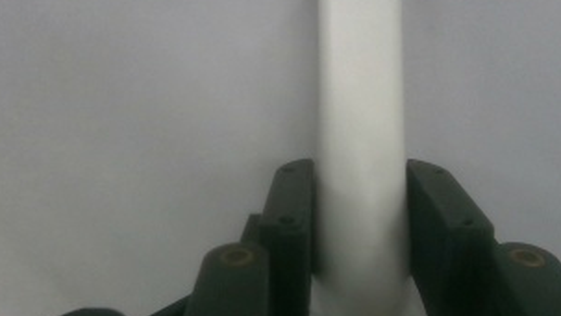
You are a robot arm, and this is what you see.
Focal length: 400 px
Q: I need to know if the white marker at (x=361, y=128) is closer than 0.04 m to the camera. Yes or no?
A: no
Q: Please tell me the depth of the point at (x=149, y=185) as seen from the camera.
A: roughly 114 mm
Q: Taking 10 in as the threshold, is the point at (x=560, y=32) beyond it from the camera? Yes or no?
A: no
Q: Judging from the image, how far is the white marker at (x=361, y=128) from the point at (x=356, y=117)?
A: roughly 2 mm
